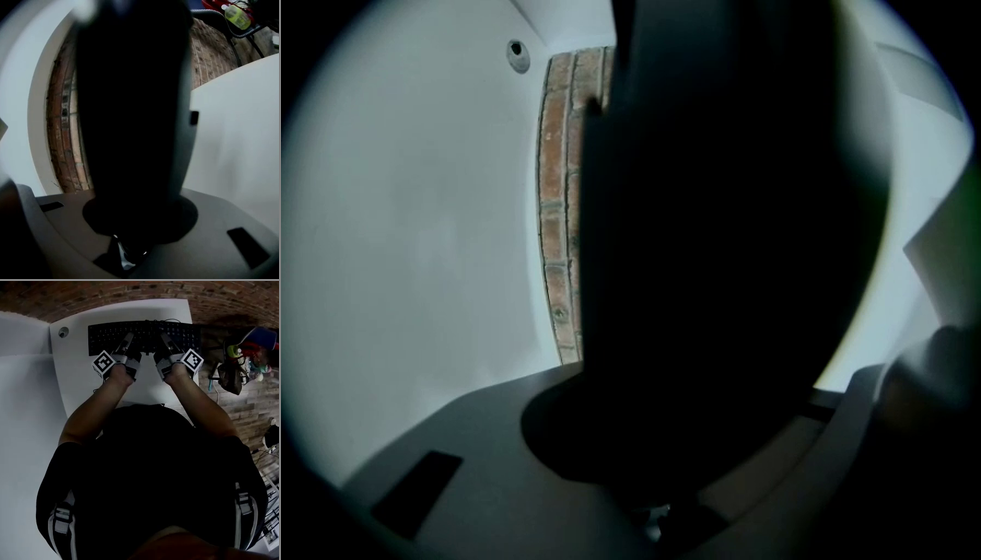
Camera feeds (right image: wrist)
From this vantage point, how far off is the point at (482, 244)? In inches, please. Its depth is about 8.3 inches.
